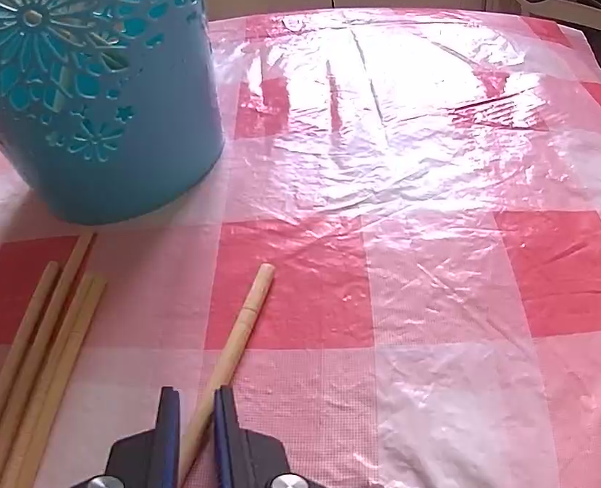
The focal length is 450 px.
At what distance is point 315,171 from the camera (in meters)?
0.192

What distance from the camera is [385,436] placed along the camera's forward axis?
116 millimetres

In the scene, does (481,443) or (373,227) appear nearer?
(481,443)

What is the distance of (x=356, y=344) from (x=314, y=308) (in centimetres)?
1.9

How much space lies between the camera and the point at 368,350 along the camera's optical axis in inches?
5.31

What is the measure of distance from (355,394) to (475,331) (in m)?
0.045

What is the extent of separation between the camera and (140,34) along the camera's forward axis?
0.130 meters

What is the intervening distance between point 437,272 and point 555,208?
0.069 m

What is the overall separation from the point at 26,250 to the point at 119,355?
0.082 metres

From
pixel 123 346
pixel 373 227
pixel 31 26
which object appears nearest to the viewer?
pixel 31 26

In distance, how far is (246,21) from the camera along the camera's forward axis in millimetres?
314

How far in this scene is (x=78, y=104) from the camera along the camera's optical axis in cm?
13.3

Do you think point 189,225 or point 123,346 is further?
point 189,225

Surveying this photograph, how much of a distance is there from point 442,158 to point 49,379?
0.600 ft

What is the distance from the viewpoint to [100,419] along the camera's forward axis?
121 mm

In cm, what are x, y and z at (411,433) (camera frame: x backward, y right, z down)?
(-11.6, 3.4, 5.2)

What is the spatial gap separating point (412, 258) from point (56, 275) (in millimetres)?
140

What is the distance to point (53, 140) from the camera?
0.142 meters

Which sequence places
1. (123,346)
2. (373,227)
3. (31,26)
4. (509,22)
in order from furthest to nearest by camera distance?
(509,22) → (373,227) → (123,346) → (31,26)

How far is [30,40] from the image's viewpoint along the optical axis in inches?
4.28

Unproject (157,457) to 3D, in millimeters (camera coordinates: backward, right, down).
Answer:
(-83, -29, 45)

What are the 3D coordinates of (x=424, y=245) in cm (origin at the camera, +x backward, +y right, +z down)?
(-16.1, 4.6, 0.0)
